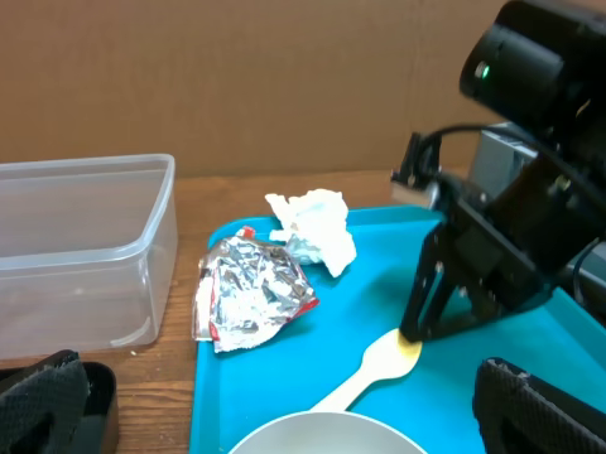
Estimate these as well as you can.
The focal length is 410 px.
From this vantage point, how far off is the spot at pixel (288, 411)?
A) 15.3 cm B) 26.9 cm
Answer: B
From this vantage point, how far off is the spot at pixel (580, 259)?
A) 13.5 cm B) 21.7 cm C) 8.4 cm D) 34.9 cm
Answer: D
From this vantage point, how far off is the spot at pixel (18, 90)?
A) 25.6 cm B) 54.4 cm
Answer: B
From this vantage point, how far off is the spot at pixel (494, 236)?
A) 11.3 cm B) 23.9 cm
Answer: B
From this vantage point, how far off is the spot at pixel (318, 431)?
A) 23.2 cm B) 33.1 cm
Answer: A
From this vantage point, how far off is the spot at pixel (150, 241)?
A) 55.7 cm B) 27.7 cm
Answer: B
